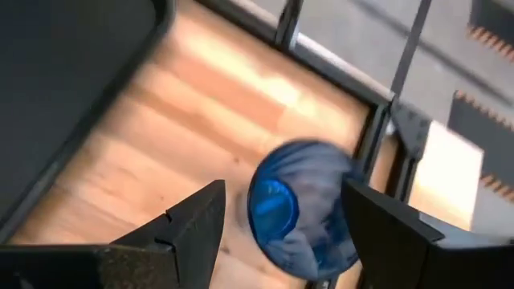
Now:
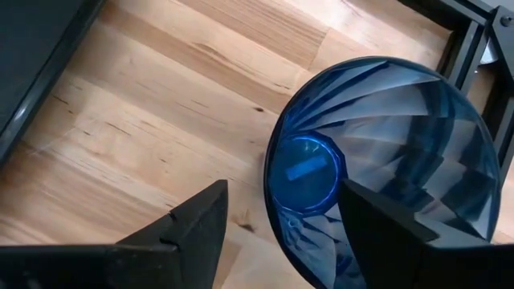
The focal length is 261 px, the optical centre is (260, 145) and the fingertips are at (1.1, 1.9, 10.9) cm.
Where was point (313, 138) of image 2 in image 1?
[277, 183]
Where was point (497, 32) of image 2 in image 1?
[394, 113]
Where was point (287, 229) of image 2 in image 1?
[263, 244]
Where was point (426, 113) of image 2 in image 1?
[350, 170]
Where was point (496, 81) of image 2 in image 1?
[399, 145]
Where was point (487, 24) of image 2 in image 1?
[387, 108]
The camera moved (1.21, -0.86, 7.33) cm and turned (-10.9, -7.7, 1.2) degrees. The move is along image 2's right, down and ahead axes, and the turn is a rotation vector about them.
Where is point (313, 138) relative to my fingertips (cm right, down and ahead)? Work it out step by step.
Same point in image 1: (277, 183)
Lens distortion: small
Without the rotation = (277, 183) rotated by (10.9, 7.7, -1.2) degrees = (313, 132)
Disparity in y = 132 - 138 = -6 px, too small to triangulate
Depth ≈ 11.7 cm
Right of the camera = (x - centre x) × depth / focal length = (313 - 260) × 11.7 / 261 = 2.4 cm
Down from the camera = (y - centre y) × depth / focal length = (138 - 145) × 11.7 / 261 = -0.3 cm
From the fingertips = (right, down, depth) - fingertips = (2.4, -0.3, 11.7) - (1.1, 1.9, 10.9) = (1.3, -2.2, 0.8) cm
If I closed now, would that point be between the fingertips? maybe
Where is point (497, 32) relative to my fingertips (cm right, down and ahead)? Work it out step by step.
Same point in image 1: (394, 113)
Lens distortion: small
Without the rotation = (394, 113) rotated by (10.9, 7.7, -1.2) degrees = (448, 52)
Disparity in x = 448 - 497 = -49 px
Pixels from centre = 448 - 260 = 188 px
Depth = (focal length × move right - pixels from centre × move ahead) / disparity = (261 × 1.21 - 188 × 7.33) / (-49) = (315.81 - 1378.04) / (-49) = -1062.23 / (-49) = 21.7 cm
Right of the camera ≈ 19.9 cm
Down from the camera ≈ -9.4 cm
From the fingertips = (right, down, depth) - fingertips = (19.9, -9.4, 21.7) - (1.1, 1.9, 10.9) = (18.8, -11.3, 10.8) cm
If I closed now, would that point be between the fingertips? no
